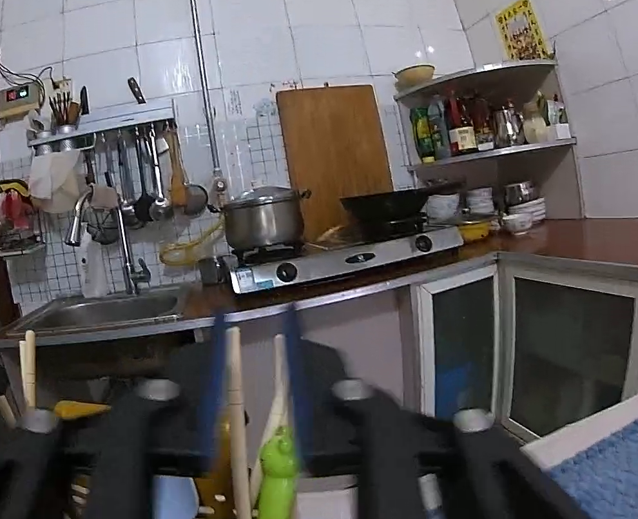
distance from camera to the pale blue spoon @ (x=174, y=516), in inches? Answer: 5.9 in
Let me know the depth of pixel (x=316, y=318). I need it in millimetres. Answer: 1070 mm
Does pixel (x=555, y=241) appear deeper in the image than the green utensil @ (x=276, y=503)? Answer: yep
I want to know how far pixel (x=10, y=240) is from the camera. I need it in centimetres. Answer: 110.1 cm
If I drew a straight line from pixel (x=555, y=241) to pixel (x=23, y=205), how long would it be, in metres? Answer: 1.887 m
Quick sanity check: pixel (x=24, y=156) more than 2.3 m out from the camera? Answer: nope
